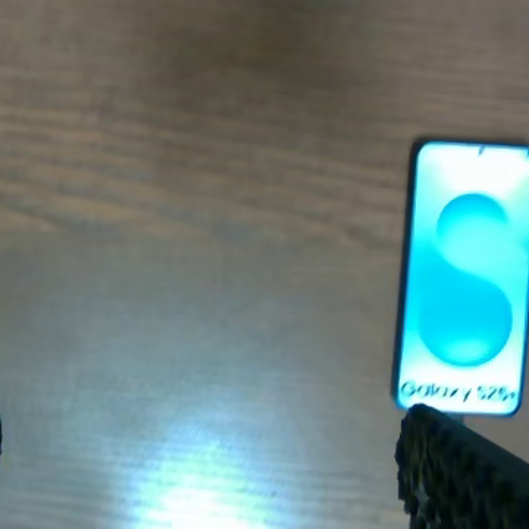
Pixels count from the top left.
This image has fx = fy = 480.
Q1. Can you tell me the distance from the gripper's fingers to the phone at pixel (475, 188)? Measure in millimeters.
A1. 251

